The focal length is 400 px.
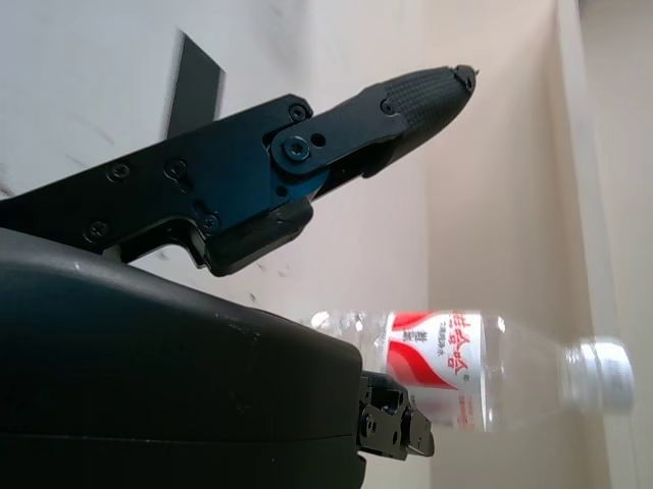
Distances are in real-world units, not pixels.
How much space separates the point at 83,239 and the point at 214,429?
3.7 cm

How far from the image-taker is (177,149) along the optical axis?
0.07 metres

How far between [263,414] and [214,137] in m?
0.05

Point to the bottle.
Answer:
[480, 368]

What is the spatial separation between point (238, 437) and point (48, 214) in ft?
0.15

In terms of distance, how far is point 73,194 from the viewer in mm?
65

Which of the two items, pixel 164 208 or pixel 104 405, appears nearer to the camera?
pixel 104 405

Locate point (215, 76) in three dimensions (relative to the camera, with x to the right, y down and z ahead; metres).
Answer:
(-0.061, -0.087, 0.205)

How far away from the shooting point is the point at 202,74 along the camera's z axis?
196mm

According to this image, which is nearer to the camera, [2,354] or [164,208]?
[2,354]

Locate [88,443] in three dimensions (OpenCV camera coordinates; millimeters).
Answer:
(-30, 24, 48)

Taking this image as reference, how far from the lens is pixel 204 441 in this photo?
0.193ft

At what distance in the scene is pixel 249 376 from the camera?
65mm

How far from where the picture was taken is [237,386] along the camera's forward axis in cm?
6.3

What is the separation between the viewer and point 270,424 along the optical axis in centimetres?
6.8

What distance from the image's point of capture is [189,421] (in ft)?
0.19

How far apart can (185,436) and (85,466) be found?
1.3 centimetres

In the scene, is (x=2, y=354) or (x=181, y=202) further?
(x=181, y=202)
